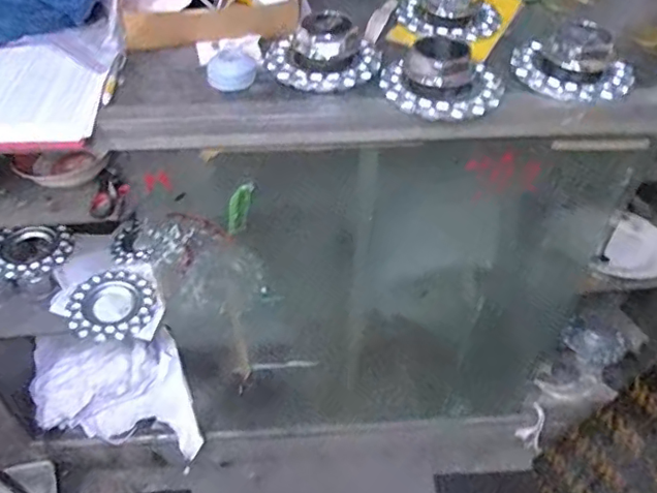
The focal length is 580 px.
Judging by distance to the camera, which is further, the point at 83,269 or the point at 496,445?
the point at 496,445

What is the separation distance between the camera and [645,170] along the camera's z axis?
1.057m

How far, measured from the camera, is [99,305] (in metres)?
1.169

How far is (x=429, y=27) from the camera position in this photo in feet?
2.972

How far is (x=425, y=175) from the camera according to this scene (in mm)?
857

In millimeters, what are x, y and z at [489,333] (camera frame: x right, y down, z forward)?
(325, 174, 1186)

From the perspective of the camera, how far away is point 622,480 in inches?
47.61

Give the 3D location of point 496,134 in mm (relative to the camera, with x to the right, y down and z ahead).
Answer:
(227, -151, 783)

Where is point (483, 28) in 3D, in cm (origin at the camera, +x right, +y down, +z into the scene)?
(24.4, -34.3, 90.4)

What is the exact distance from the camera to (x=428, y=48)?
0.771 metres

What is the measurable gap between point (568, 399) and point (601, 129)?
87.1 cm

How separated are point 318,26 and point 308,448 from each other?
1.020 meters

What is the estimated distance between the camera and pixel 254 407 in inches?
51.89

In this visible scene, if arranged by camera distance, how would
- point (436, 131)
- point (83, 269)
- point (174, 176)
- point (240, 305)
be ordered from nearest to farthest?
point (436, 131)
point (174, 176)
point (240, 305)
point (83, 269)

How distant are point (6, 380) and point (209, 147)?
47.21 inches

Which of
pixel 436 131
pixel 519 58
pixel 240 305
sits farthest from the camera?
pixel 240 305

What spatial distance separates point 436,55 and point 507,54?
0.158m

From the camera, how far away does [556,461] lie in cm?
140.6

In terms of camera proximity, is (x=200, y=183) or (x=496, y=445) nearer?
(x=200, y=183)

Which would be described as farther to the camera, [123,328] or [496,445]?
[496,445]

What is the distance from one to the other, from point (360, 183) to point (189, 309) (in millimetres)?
468

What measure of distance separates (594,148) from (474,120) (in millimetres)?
200

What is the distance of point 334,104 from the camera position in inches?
30.61
